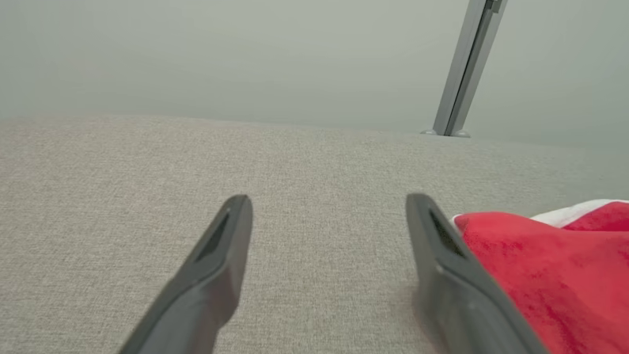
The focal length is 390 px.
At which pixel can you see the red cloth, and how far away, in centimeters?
[623,279], 20.8 centimeters

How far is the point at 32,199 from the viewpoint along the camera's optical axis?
0.298 meters

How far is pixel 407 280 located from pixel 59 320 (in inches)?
7.90

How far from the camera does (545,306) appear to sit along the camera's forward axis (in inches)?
8.01

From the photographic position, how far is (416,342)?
0.213 m

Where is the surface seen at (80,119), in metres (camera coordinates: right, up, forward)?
(-0.258, 0.064, 0.439)

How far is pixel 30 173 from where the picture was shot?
0.329 meters

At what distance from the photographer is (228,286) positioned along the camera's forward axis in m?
0.083

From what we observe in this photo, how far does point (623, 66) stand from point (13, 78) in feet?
3.594

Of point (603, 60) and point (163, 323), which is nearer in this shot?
point (163, 323)

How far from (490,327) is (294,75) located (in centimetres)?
65.7

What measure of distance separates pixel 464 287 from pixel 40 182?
1.138 ft

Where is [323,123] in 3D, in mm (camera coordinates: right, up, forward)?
(17, 100, 737)

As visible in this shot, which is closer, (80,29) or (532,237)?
(532,237)

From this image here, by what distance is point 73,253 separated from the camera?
25.2 centimetres

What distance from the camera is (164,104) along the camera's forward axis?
71.0 centimetres

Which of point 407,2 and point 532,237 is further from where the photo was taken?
point 407,2

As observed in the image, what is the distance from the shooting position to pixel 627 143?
2.540 feet
